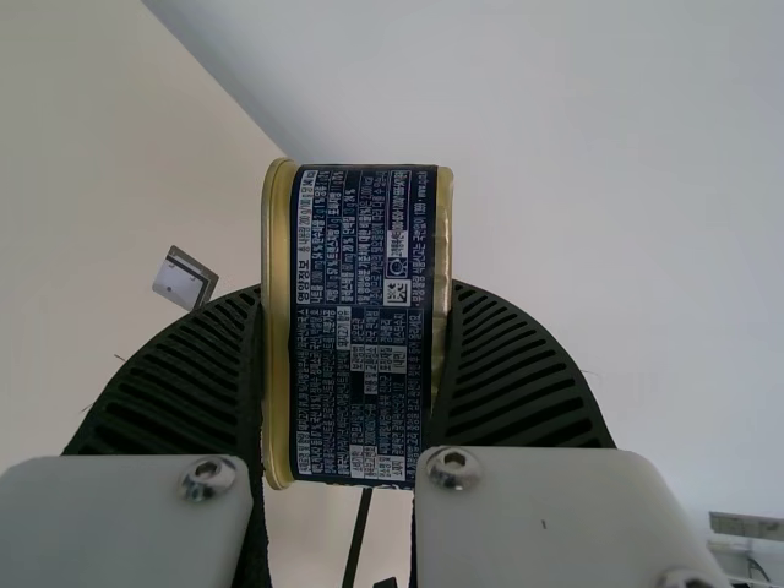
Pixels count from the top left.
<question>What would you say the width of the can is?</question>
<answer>4.4 cm</answer>
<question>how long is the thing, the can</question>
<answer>7.9 cm</answer>
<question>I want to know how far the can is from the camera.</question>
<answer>11.6 cm</answer>
